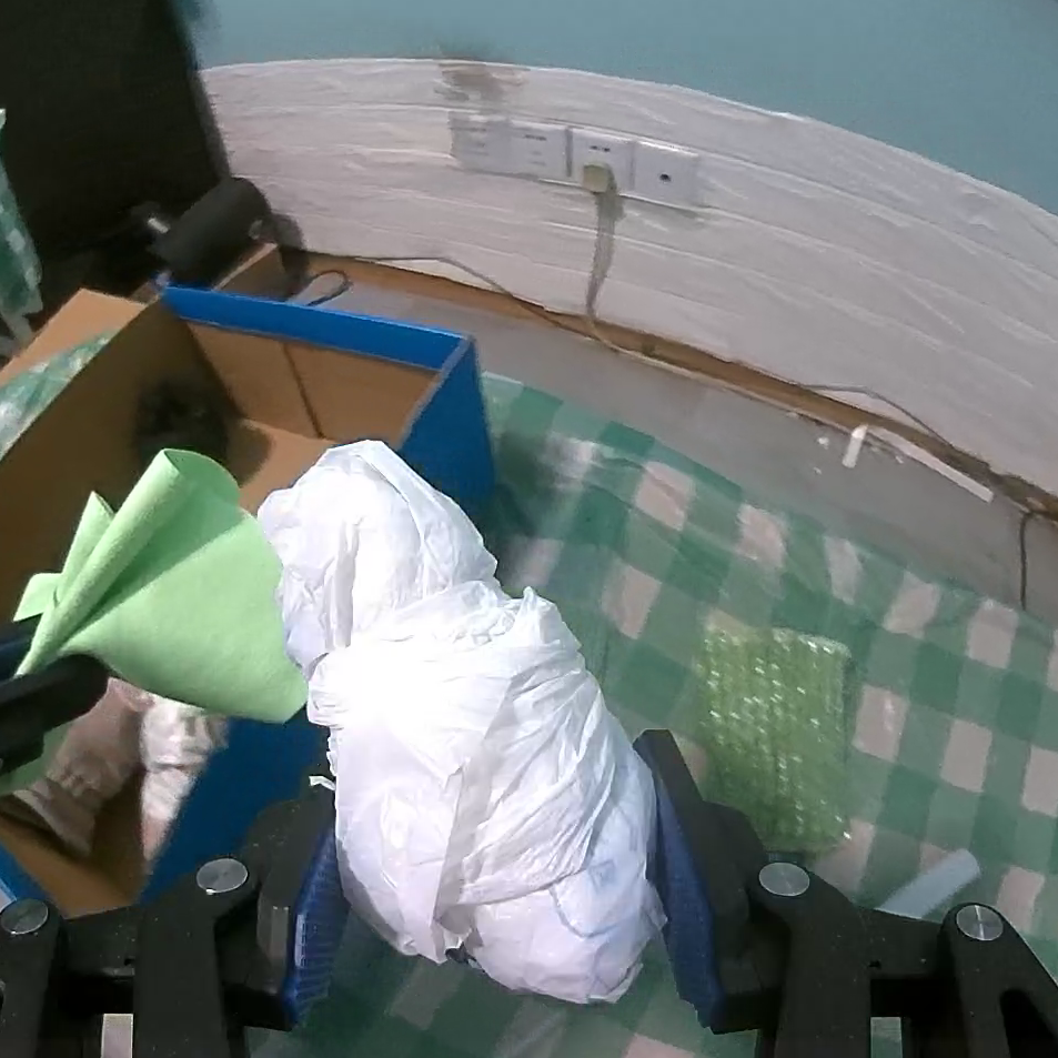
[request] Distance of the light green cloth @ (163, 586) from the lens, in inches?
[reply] 5.7 in.
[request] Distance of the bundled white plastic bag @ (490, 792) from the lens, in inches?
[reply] 3.3 in.
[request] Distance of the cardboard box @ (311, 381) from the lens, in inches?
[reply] 15.1 in.
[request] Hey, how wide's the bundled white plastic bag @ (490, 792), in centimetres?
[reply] 3.9 cm.
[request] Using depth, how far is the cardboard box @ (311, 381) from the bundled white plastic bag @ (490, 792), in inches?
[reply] 13.8 in.
